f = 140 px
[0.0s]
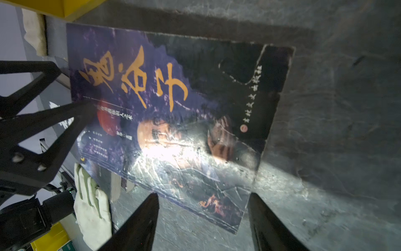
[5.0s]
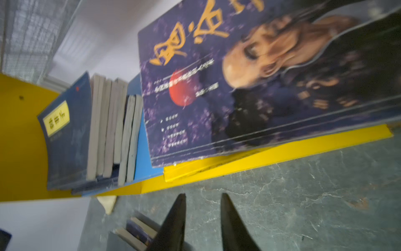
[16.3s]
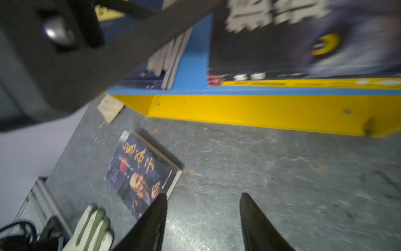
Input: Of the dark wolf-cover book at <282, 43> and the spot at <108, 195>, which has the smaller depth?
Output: The dark wolf-cover book at <282, 43>
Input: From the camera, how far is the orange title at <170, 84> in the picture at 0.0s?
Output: 4.7 inches
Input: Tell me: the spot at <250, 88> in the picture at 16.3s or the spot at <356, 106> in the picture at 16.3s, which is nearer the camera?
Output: The spot at <250, 88> in the picture at 16.3s
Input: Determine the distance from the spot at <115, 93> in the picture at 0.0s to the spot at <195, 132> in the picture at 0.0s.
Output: 3.7 inches
